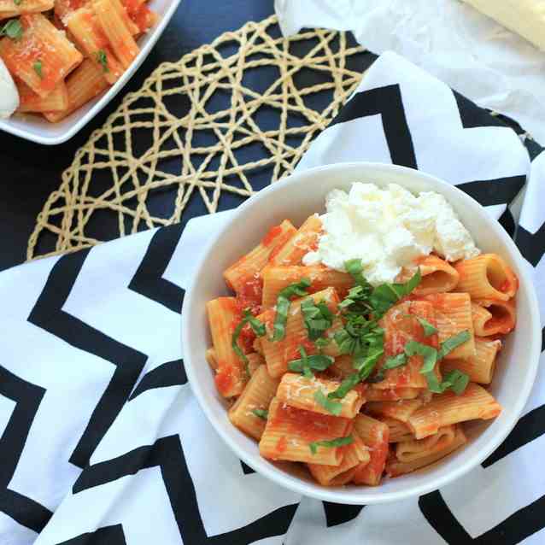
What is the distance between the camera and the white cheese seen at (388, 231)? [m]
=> 0.543 m
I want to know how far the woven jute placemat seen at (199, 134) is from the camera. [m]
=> 0.681 m
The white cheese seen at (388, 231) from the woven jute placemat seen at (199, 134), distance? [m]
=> 0.175 m
